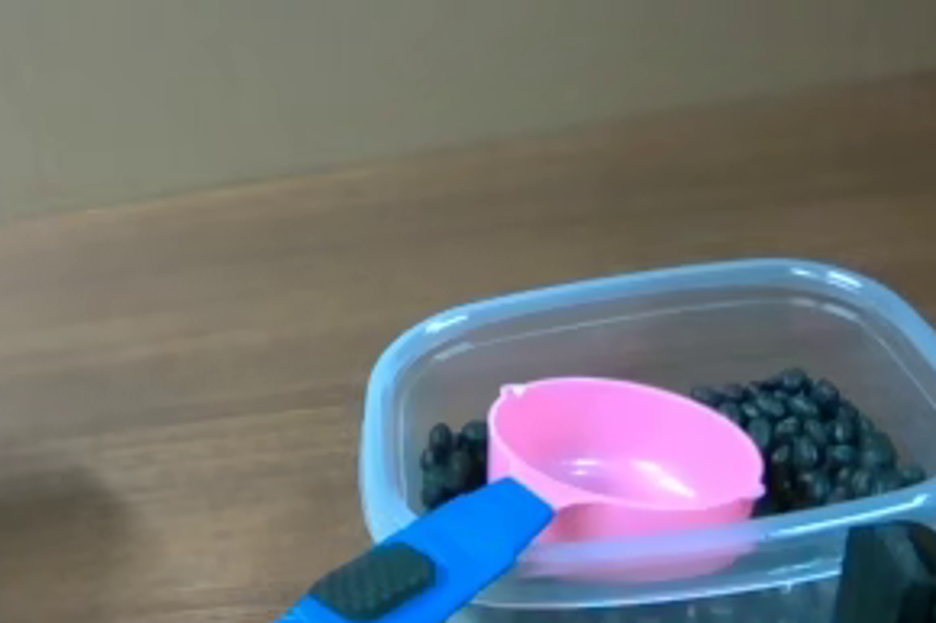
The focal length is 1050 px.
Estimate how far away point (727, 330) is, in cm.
33.2
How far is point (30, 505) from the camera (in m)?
0.405
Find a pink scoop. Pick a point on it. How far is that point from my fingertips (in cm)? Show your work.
Where the fingertips would meet: pixel (358, 569), depth: about 9.5 cm
Pink scoop: pixel (640, 463), depth: about 30.1 cm
Forward = object depth - fingertip depth = 30.1 - 9.5 = 20.6 cm
Right of the fingertips: about 8.1 cm
Down from the fingertips: about 4.5 cm
Distance = sqrt(forward^2 + right^2 + down^2) = sqrt(20.6^2 + 8.1^2 + 4.5^2) = 22.6 cm
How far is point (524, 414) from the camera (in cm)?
30.6
